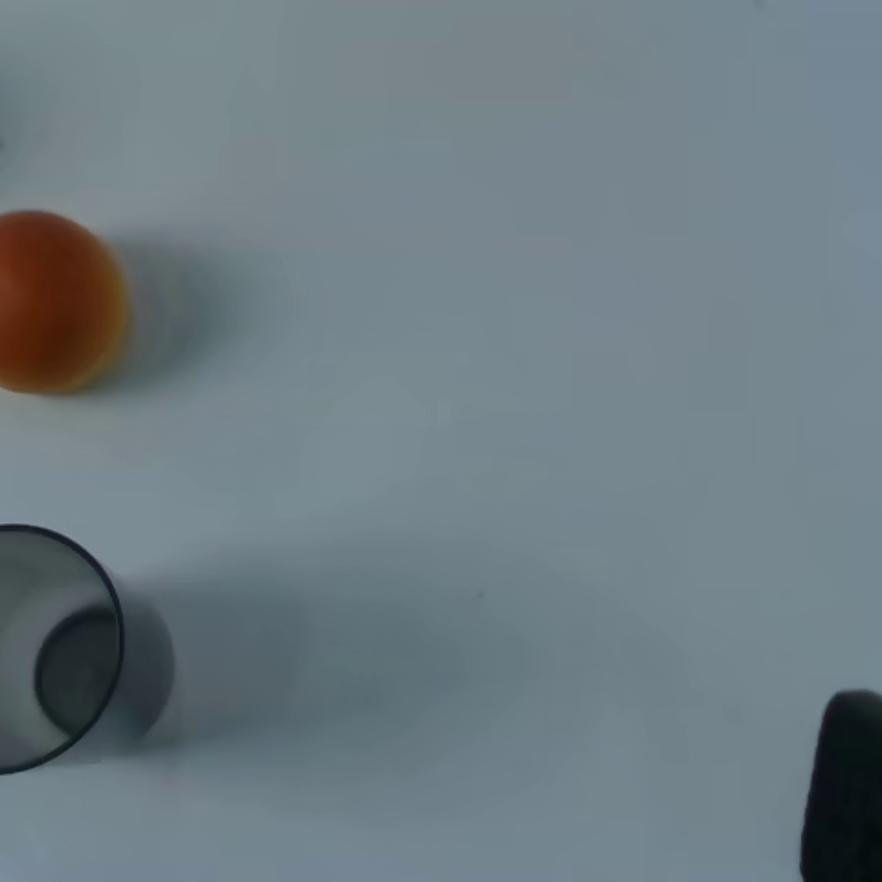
Operator: Should the hand be moved left or right to match up with the cup at <8, 647>?
Robot: left
Operator: How much farther forward along the approach axis is the cup at <8, 647> than the fingertips in cm?
Robot: 22.9
